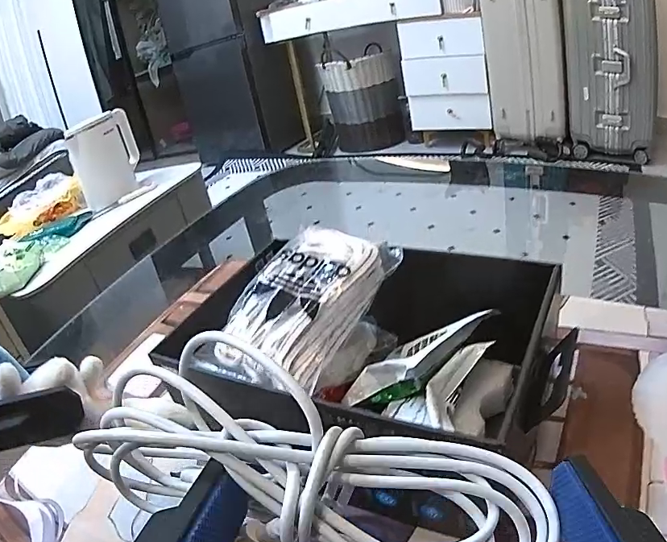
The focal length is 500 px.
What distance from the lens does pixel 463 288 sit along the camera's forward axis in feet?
0.84

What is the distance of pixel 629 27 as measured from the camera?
1.34 metres

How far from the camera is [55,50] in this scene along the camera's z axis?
2.73 metres

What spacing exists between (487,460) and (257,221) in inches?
19.26

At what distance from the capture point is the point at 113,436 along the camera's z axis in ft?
0.39

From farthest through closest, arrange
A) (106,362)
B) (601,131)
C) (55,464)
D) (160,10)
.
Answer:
(160,10), (601,131), (106,362), (55,464)

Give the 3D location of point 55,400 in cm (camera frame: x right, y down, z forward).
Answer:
(-10.4, 4.3, 15.7)

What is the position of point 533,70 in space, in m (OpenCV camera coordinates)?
(0.711, -0.771, 1.631)

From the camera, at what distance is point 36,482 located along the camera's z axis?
0.27 meters

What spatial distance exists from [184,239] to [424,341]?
394mm

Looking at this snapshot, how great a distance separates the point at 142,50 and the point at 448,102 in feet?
5.89

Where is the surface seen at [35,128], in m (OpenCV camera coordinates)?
(-1.306, -0.653, 1.808)

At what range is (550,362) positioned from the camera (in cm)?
20.0

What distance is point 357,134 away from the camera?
7.097 ft

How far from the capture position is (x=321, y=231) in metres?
0.28

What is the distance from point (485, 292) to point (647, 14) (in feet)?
5.54

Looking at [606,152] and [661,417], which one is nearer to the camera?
[661,417]

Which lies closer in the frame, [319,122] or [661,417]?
[661,417]

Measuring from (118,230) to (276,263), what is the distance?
2.836 ft

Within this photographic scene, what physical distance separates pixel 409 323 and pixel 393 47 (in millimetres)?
2245

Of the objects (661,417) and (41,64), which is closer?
(661,417)

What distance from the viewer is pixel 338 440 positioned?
106mm

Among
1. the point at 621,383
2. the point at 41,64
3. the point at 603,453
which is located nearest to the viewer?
the point at 603,453
